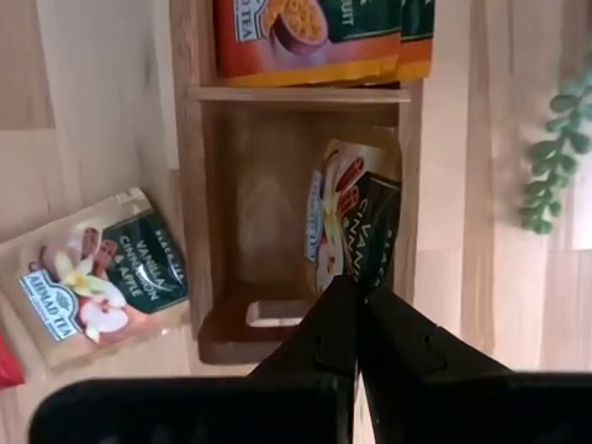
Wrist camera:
[request] What's the 3D distance the surface at <27, 191> to the surface at <1, 51> in centimetres? A rough figure will do.
[reply] 6 cm
[request] What's the 3D distance the surface at <16, 324> to the surface at <28, 146> in centimetres? A rough figure will do.
[reply] 8 cm
[request] What's the 3D distance the surface at <555, 344> to the surface at <481, 196> in centimetres? A rough figure will do.
[reply] 9 cm
